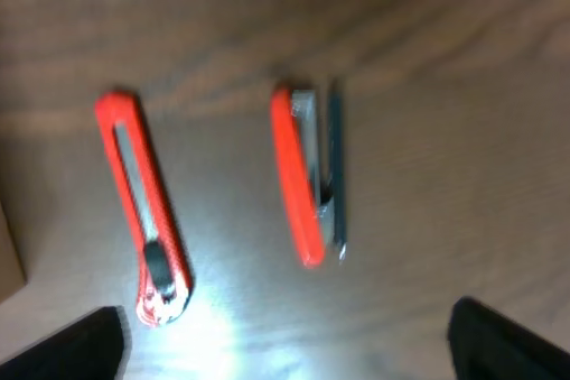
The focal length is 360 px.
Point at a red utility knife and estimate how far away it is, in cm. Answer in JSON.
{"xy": [165, 276], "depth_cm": 23.1}
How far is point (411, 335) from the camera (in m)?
0.254
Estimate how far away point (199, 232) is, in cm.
23.6
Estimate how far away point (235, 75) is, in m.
0.218
